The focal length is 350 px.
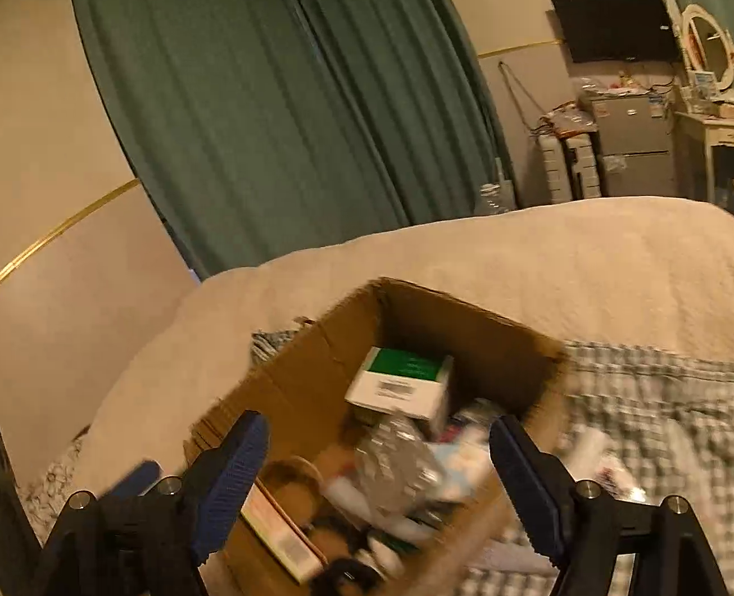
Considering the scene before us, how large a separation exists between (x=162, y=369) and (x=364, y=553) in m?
0.514

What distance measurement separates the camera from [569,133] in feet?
4.446

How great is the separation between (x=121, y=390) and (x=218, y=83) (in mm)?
1357

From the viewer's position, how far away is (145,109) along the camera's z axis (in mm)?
938

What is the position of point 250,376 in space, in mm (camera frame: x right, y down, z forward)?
(-112, 73, 313)

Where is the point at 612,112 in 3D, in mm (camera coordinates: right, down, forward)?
(1176, -940, 1193)

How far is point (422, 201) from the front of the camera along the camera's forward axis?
243.9cm

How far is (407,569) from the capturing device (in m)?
0.141

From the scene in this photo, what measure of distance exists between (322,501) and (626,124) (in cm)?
191.6

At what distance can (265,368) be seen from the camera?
32.1cm

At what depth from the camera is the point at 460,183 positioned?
223.9cm

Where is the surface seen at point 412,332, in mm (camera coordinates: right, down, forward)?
(49, 38, 375)

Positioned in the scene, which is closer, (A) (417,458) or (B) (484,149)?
(A) (417,458)

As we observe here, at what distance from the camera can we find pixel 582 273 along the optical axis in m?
0.397

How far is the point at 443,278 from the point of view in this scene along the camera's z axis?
19.68 inches

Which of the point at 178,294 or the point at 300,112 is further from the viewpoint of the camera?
the point at 300,112

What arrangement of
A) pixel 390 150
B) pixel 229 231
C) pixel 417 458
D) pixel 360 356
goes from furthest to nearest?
pixel 390 150 → pixel 229 231 → pixel 360 356 → pixel 417 458

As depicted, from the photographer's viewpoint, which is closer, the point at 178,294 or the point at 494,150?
the point at 178,294

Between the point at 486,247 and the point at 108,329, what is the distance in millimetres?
1007

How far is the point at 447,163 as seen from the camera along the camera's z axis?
2194 millimetres

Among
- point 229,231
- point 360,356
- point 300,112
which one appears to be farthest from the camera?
point 300,112

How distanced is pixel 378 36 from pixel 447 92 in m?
0.608

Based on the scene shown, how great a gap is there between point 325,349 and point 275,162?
1.418 metres
